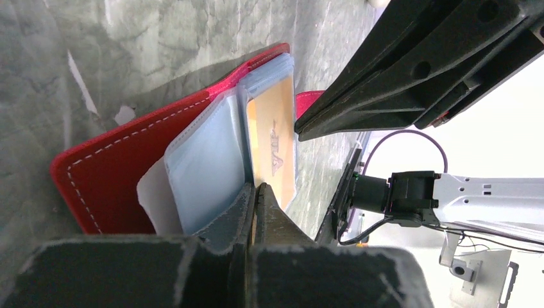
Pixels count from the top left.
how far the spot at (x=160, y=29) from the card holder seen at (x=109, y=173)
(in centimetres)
My estimate is 5.3 centimetres.
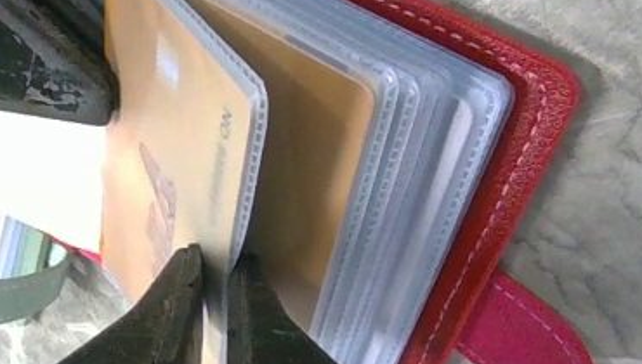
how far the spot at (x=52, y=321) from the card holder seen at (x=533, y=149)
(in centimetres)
My estimate is 19.4 centimetres.
